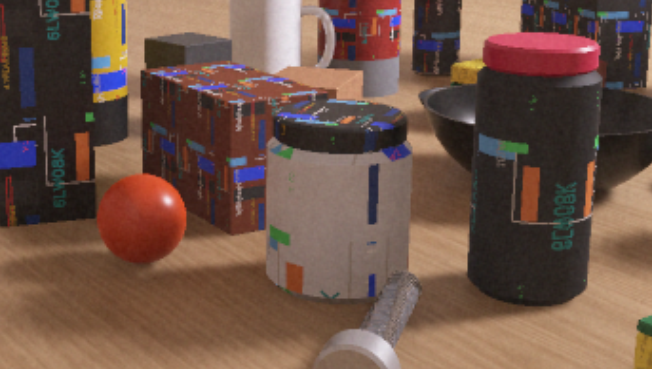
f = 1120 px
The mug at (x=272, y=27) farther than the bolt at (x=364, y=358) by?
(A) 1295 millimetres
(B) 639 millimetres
(B) 639 millimetres

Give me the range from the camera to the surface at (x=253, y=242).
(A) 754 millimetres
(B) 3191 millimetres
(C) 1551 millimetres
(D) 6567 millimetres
(A) 754 millimetres

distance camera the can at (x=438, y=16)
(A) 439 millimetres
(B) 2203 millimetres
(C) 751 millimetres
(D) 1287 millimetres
(D) 1287 millimetres

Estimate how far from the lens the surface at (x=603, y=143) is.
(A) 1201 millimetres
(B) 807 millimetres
(B) 807 millimetres

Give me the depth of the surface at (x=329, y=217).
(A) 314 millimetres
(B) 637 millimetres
(B) 637 millimetres

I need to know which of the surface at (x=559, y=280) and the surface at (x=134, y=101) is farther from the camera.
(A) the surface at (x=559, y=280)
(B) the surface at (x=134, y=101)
(B) the surface at (x=134, y=101)

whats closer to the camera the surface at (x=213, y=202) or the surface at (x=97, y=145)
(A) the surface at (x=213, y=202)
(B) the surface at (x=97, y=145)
(A) the surface at (x=213, y=202)

